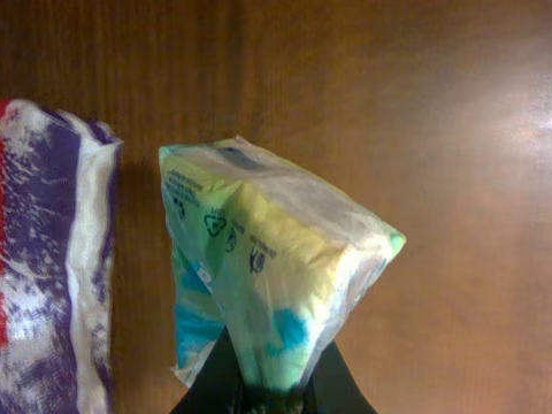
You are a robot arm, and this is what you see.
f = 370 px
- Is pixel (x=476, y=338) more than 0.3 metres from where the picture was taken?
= no
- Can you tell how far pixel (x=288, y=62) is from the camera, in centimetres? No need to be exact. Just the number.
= 14
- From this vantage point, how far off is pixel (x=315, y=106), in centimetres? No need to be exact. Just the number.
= 14
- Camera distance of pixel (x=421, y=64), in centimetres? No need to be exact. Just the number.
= 14
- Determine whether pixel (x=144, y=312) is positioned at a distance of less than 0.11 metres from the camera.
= no
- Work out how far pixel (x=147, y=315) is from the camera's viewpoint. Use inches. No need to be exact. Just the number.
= 6
